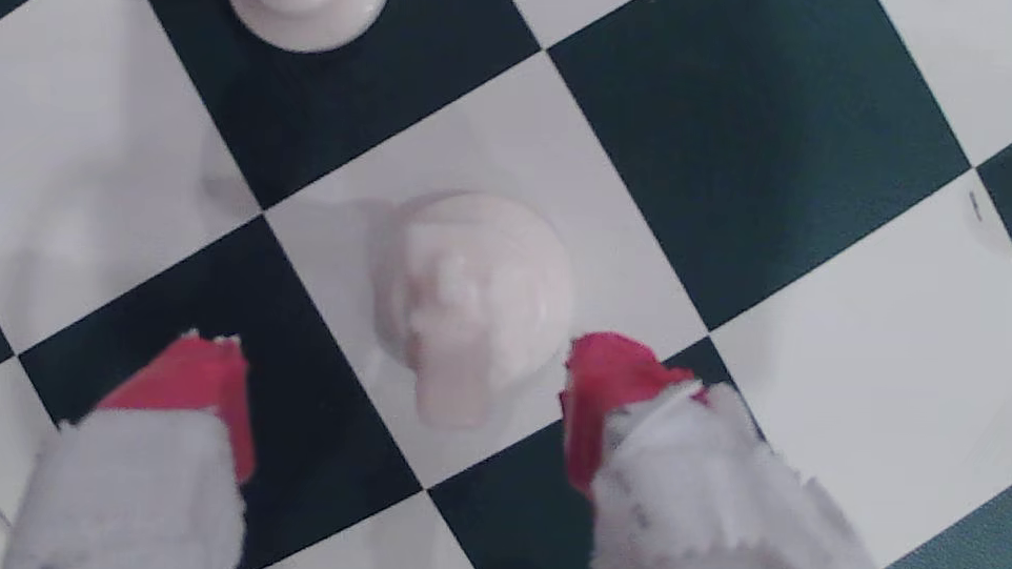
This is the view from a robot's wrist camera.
Q1. What would you say the width of the knight at [466, 288] is?
A) 4.0 cm
B) 2.1 cm
C) 7.7 cm
A1. B

